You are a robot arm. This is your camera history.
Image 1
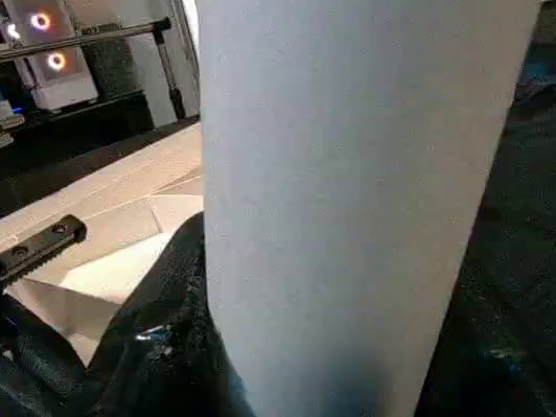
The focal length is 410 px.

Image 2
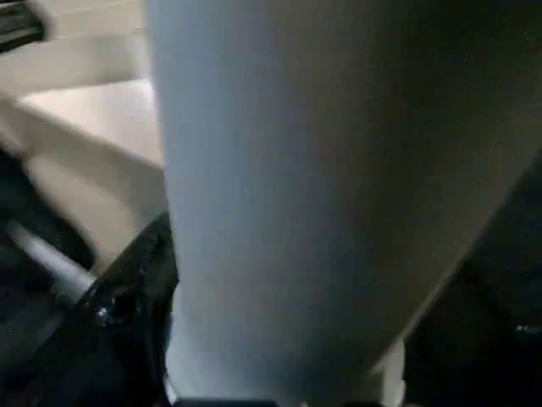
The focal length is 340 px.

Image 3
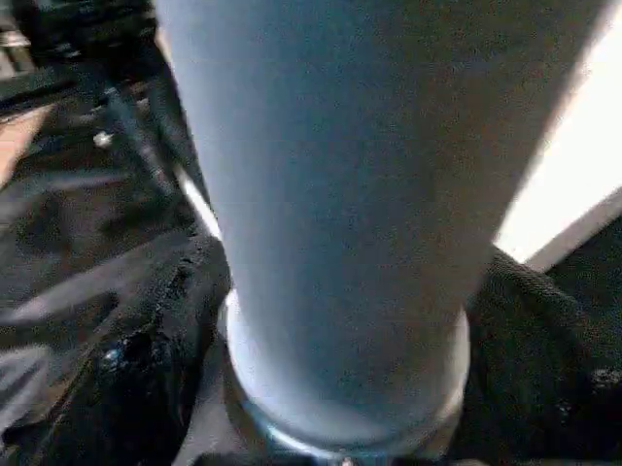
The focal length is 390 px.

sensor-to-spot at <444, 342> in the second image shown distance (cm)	6.6
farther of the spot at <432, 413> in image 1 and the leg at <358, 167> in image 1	spot at <432, 413> in image 1
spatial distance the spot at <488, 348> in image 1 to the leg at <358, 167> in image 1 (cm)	3.8
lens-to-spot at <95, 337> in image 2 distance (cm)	6.0
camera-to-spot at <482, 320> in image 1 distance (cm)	6.6
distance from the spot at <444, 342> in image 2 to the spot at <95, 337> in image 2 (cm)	6.7
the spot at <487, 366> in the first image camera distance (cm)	6.2
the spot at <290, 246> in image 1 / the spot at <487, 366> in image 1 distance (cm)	3.7
